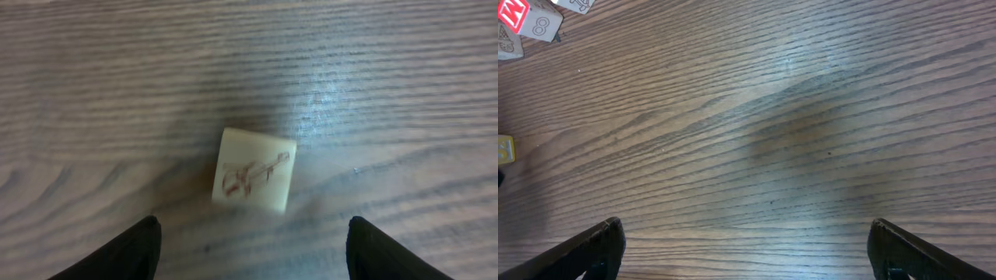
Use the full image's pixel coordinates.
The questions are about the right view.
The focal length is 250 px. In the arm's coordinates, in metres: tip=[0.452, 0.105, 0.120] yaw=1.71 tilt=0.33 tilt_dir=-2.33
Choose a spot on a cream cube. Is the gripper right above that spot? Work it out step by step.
Cream cube: at (541, 27)
Spot straight below the gripper: (776, 156)
Offset right in the picture: about -0.232 m
Offset up in the picture: about 0.113 m
Picture right, in the arm's axes = (cos(yaw), sin(yaw)) = (cos(1.71), sin(1.71)) = (-0.139, 0.990)
Picture up, in the arm's axes = (-sin(yaw), cos(yaw)) = (-0.990, -0.139)
Move = offset right * picture right + offset up * picture up = -0.232 * (-0.139, 0.990) + 0.113 * (-0.990, -0.139) = (-0.080, -0.245) m
New position = tip + move = (0.452, 0.105) + (-0.080, -0.245) = (0.372, -0.140) m
Distance to move = sqrt((-0.080)^2 + (-0.245)^2) = 0.258 m
Lined up (within 0.02 m)? 0.258 >= 0.02, so no
